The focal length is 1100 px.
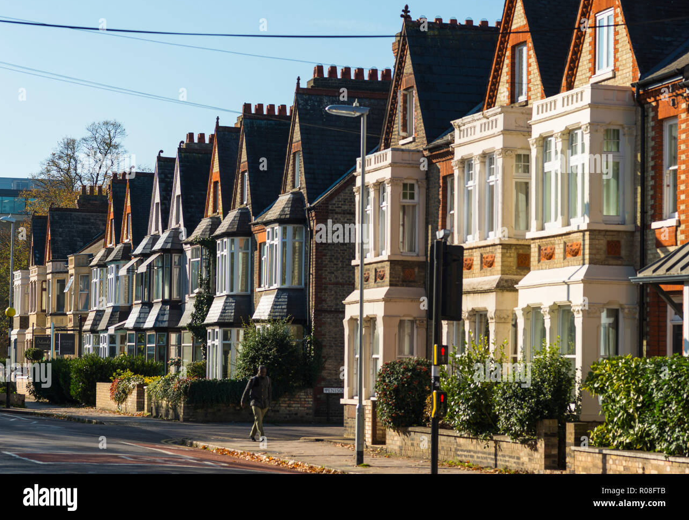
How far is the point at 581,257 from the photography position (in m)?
22.0

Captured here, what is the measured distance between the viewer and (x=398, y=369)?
2560cm

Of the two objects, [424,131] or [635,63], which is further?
[424,131]

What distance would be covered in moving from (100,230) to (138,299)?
17.7 meters

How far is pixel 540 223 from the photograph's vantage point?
23.6m

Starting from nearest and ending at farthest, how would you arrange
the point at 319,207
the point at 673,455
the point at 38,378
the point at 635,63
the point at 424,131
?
the point at 673,455 → the point at 635,63 → the point at 424,131 → the point at 319,207 → the point at 38,378

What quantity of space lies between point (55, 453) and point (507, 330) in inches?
405

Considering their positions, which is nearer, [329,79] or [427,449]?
[427,449]

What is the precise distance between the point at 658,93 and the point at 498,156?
4.55 metres

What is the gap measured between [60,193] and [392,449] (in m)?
57.3

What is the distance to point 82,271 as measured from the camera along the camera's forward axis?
2598 inches

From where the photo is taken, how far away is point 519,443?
66.1 ft

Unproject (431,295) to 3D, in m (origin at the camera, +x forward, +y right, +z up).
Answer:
(17.72, 1.39, -0.57)

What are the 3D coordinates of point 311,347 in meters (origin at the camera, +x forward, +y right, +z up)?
(37.63, -1.11, -2.98)

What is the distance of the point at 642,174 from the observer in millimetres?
21672

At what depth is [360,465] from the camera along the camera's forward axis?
2135 centimetres

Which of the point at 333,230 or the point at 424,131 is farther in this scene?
the point at 333,230

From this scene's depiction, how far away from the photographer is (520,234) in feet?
82.2

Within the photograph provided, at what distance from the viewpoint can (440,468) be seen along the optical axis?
21019mm

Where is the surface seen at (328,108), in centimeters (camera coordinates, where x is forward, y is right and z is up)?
(2287, -33, 313)

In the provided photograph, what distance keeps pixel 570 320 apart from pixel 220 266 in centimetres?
2374

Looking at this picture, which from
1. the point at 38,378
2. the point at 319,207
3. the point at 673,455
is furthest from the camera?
the point at 38,378
